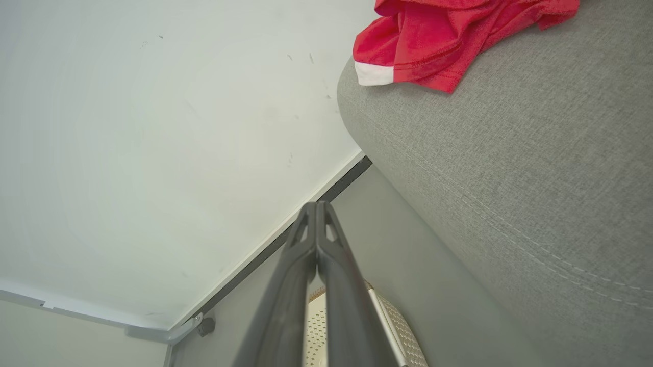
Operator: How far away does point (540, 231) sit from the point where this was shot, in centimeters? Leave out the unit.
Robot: 15.4
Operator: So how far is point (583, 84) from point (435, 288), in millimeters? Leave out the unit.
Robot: 417
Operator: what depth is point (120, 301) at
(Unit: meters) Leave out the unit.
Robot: 0.875
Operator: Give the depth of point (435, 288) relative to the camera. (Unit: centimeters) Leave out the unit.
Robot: 48.4
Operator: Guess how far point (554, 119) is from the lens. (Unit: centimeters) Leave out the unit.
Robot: 15.6
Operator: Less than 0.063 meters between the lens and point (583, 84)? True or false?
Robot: false
